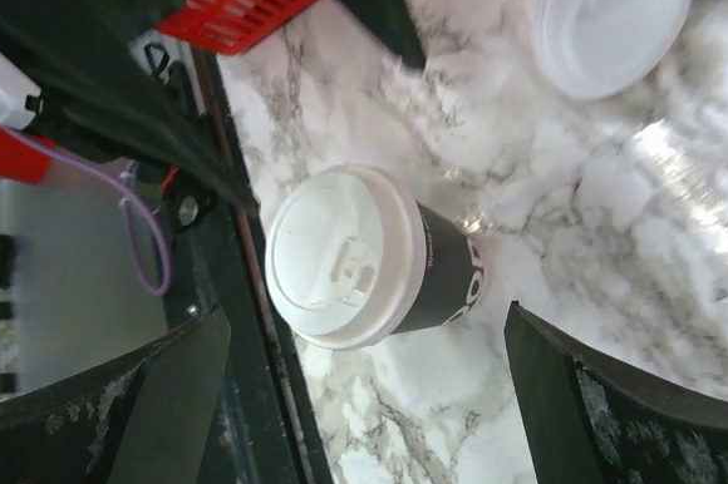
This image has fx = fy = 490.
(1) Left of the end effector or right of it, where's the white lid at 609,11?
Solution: Right.
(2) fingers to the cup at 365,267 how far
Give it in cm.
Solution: About 6.2cm straight-line.
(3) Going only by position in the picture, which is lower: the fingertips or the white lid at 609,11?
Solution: In the picture, the fingertips appear lower than the white lid at 609,11.
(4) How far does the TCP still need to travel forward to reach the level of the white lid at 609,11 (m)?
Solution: Estimated 0.193m.
